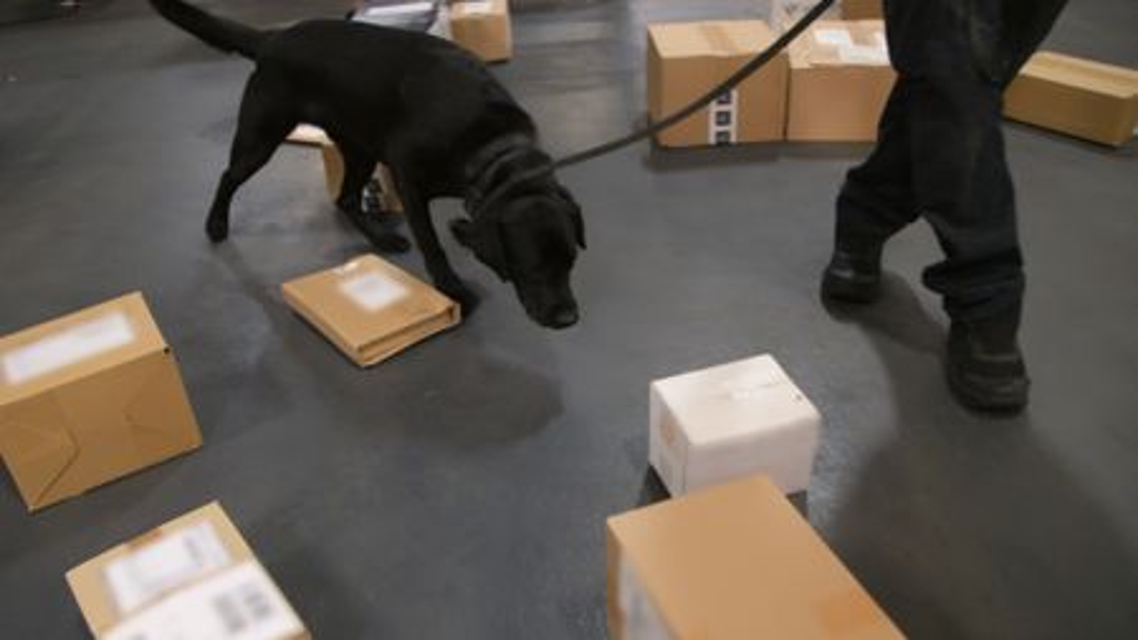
**Camera-to-black boot at [987, 368] range?
Options: 117 centimetres | 914 centimetres | 461 centimetres | 233 centimetres**
233 centimetres

**Camera-to-white styrofoam cube range?
Options: 460 centimetres | 211 centimetres**
211 centimetres

**Camera-to-cardboard box at [370, 309] range?
Options: 258 centimetres | 26 centimetres | 121 centimetres | 56 centimetres**
258 centimetres

**Camera-to-spot at [813, 89] range?
Options: 325 centimetres | 169 centimetres | 625 centimetres**
325 centimetres

**Camera-to-spot at [1116, 208] range?
Options: 616 centimetres | 291 centimetres**
291 centimetres

**Camera-to-spot at [1065, 125] range?
Options: 950 centimetres | 555 centimetres | 189 centimetres | 324 centimetres**
324 centimetres

**what's the real distance the black boot at [987, 368] to the white styrofoam cube at [732, 426]
Options: 53 centimetres | 106 centimetres**
53 centimetres

